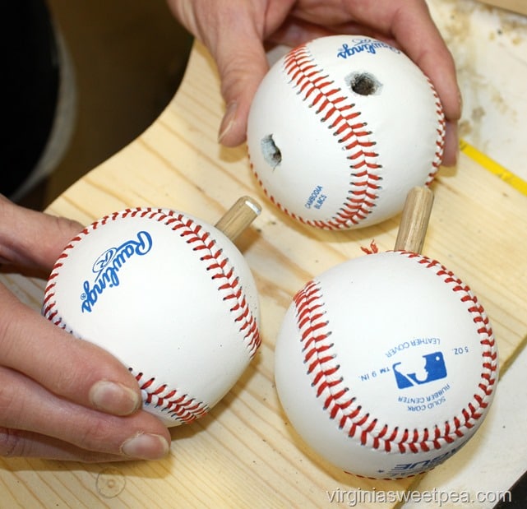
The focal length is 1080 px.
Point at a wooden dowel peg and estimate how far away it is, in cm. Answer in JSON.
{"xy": [414, 219], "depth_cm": 38.5}
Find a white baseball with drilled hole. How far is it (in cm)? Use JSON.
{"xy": [386, 365], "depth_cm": 33.4}
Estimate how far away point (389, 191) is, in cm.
40.0
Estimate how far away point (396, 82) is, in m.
0.39
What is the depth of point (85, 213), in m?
0.44
